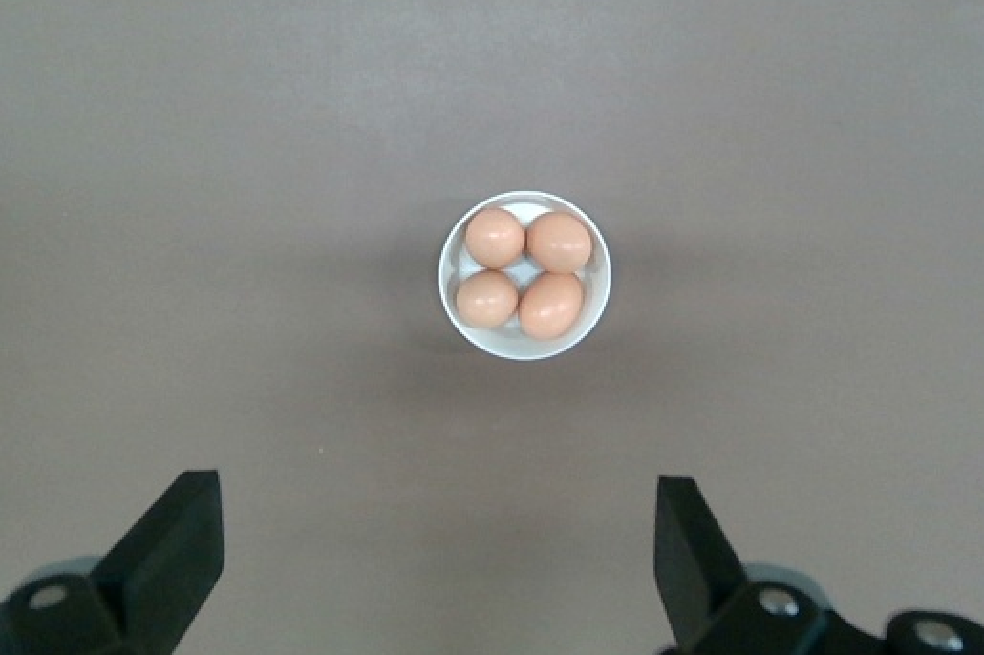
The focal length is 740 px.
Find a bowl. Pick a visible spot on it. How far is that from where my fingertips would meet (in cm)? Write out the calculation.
Where the fingertips would meet: pixel (445, 491), depth ≈ 16.4 cm
Bowl: pixel (503, 342), depth ≈ 52.9 cm
Forward = object depth - fingertip depth = 52.9 - 16.4 = 36.5 cm
Right of the fingertips ≈ 1.8 cm
Down from the fingertips ≈ 2.6 cm
Straight-line distance = √(forward² + right² + down²) = √(36.5² + 1.8² + 2.6²) = 36.6 cm
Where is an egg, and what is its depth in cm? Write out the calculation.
Location: (551, 306)
Edge pixels: (551, 274), (551, 338)
Span in the image = 338 - 274 = 64 px
Physical span ≈ 4.6 cm
Depth = focal length · physical span / span in the image = 740 · 4.6 / 64 = 53.2 cm
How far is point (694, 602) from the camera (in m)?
0.119
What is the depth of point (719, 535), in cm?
12.2
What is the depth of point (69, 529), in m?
0.581
